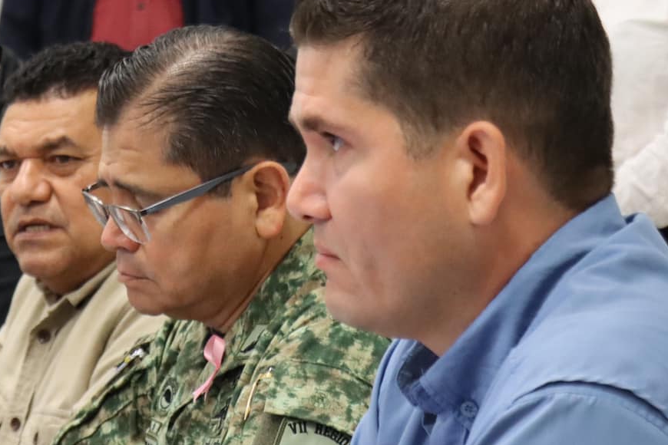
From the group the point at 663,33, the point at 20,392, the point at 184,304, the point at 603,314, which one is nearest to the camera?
the point at 603,314

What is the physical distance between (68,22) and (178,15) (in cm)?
32

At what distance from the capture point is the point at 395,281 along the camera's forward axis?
109 centimetres

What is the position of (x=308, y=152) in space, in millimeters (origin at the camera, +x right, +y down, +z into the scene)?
(-17, -47, 1136)

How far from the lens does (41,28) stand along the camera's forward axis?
4.91m

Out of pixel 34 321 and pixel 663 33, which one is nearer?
pixel 34 321

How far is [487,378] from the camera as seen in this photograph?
110 cm

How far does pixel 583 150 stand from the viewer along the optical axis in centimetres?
109

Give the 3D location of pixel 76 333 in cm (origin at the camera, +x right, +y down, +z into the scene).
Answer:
(-32, 14, 211)

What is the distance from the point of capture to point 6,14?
15.9ft

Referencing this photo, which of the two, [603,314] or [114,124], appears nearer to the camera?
[603,314]

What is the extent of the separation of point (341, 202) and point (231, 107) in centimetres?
58

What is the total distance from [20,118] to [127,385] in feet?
1.45

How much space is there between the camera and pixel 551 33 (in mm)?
1066

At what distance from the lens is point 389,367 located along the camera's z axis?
1.26 m

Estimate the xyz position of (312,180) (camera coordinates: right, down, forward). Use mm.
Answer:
(-15, -28, 1128)

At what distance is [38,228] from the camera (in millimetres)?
2095

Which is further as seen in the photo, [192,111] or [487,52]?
[192,111]

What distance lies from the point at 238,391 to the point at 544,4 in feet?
2.07

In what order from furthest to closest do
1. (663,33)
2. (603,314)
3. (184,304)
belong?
(663,33)
(184,304)
(603,314)

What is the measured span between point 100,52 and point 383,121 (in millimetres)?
1121

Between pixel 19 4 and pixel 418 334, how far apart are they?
389cm

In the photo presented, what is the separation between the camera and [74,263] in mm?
2094
